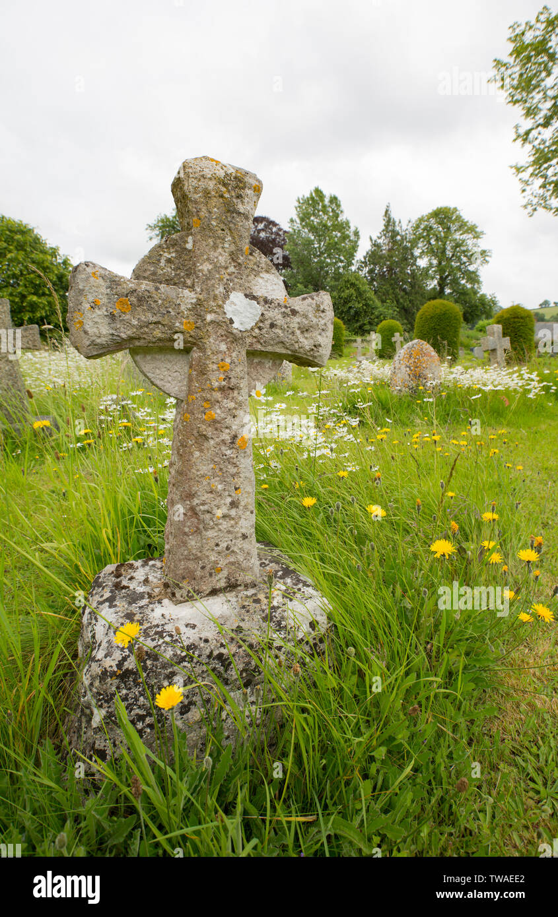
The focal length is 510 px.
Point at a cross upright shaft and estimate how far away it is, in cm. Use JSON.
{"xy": [216, 366], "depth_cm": 98.0}
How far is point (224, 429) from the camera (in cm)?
98.5
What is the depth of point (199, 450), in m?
0.97
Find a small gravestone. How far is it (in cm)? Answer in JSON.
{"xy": [210, 491], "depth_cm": 98.3}
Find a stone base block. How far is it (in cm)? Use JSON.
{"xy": [187, 651], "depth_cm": 83.7}
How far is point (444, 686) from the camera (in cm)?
96.9
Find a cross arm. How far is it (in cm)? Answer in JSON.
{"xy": [127, 312], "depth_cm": 89.6}
